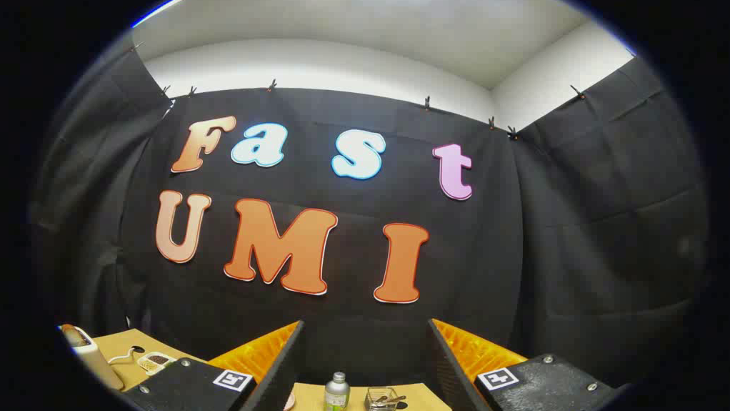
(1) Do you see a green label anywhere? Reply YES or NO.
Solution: YES
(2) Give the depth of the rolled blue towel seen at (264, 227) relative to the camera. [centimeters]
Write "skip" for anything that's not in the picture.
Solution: skip
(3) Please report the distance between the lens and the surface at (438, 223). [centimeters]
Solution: 80.9
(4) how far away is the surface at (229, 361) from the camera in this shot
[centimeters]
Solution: 7.1
